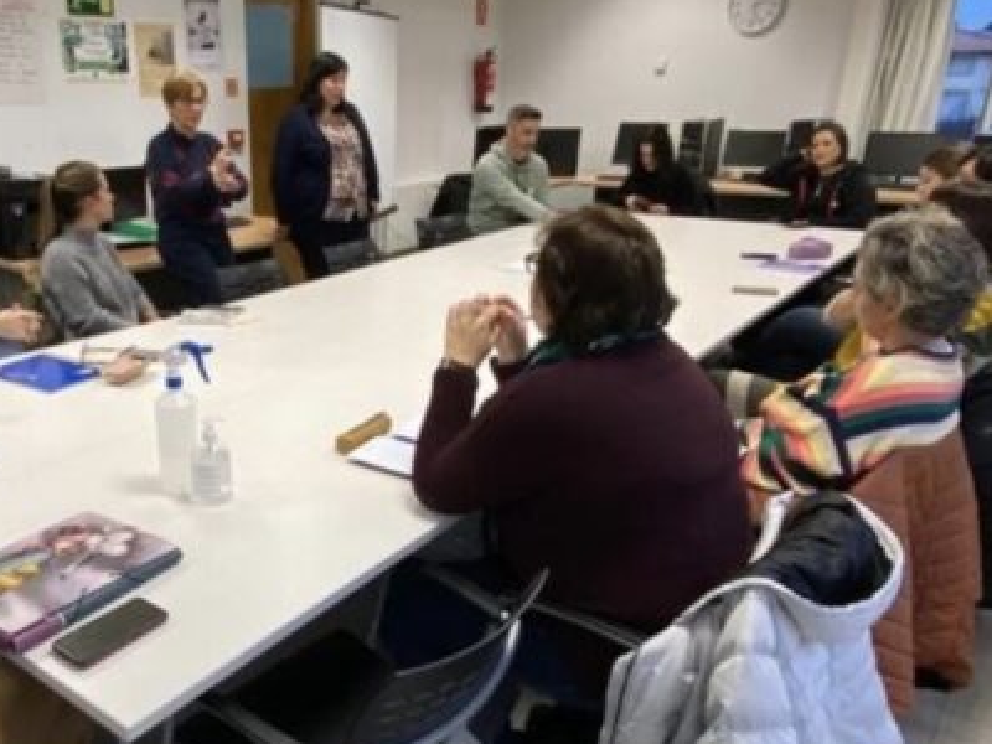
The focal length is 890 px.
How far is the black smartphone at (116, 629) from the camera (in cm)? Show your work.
Opposite edges: (59, 660), (156, 604)
Physical size parallel to the image plane ~ 14.5 cm
Size in pixels = sqrt((156 - 59)**2 + (660 - 604)**2) = 112 px
Distance = focal length * physical size / size in pixels = 890 * 14.5 / 112 = 115.2 cm
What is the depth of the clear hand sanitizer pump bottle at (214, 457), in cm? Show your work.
Opposite edges: (212, 421), (212, 504)
Physical size parallel to the image plane ~ 14.1 cm
Size in pixels = 504 - 421 = 83 px
Distance = focal length * physical size / size in pixels = 890 * 14.1 / 83 = 151.2 cm
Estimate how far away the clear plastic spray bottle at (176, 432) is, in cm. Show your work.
Opposite edges: (171, 349), (182, 496)
Physical size parallel to the image plane ~ 25.4 cm
Size in pixels = sqrt((182 - 171)**2 + (496 - 349)**2) = 147 px
Distance = focal length * physical size / size in pixels = 890 * 25.4 / 147 = 153.8 cm
